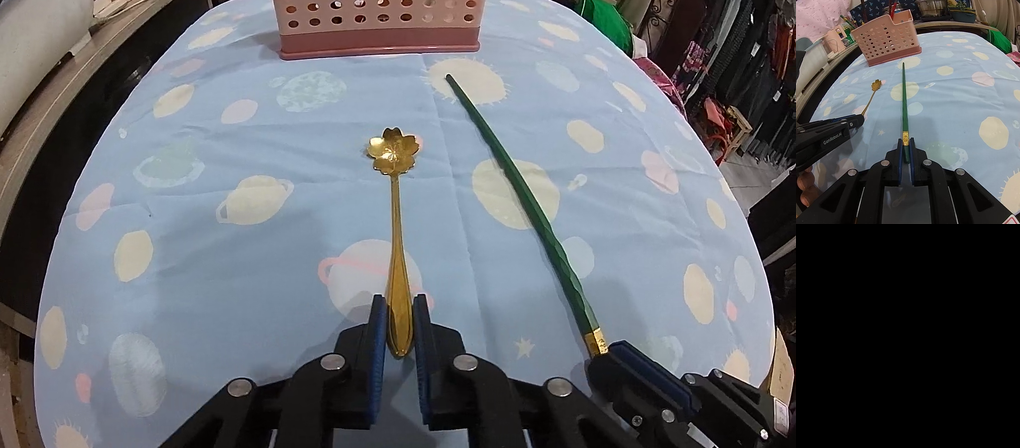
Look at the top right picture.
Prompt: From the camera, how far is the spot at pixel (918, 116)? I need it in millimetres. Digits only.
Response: 148

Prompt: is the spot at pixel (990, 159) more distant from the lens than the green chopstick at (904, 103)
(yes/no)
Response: no

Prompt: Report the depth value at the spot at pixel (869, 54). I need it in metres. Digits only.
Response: 0.293

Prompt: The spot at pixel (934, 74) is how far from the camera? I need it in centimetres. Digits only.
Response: 19.7

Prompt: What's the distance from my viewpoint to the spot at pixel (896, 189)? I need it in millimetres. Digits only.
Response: 95

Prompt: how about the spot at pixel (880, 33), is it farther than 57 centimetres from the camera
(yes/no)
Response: no

